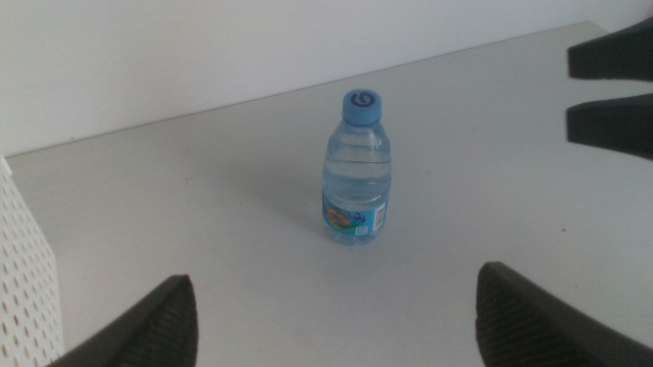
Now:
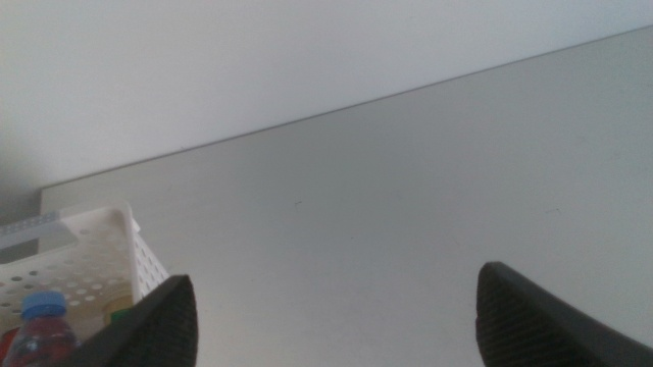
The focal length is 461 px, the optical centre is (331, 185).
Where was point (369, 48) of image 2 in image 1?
[246, 37]
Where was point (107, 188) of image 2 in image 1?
out of view
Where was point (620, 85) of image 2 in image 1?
[468, 79]
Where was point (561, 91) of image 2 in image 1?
[420, 84]
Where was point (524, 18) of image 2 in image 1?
[381, 20]
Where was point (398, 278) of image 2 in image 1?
[276, 231]
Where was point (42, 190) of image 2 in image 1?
out of view
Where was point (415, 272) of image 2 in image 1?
[292, 225]
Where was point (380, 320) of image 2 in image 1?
[257, 266]
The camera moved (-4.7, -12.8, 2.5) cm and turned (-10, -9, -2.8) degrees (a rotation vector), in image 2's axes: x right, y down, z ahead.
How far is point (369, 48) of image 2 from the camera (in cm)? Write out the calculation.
Match in image 1: (246, 37)
Lens distortion: small
Without the rotation = (246, 37) rotated by (10, 9, 2.8) degrees = (326, -57)
Parallax in y = -57 - 48 = -105 px
Pixels from centre = -57 - 185 = -242 px
Depth = (focal length * move down - pixels from centre * move ahead) / parallax = (461 * (-12.8) - (-242) * 2.5) / (-105) = (-5900.8 - (-605)) / (-105) = -5295.8 / (-105) = 50.4 cm
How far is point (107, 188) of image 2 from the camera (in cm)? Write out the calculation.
Match in image 1: out of view, so can't triangulate
Estimated depth ≈ 54.9 cm
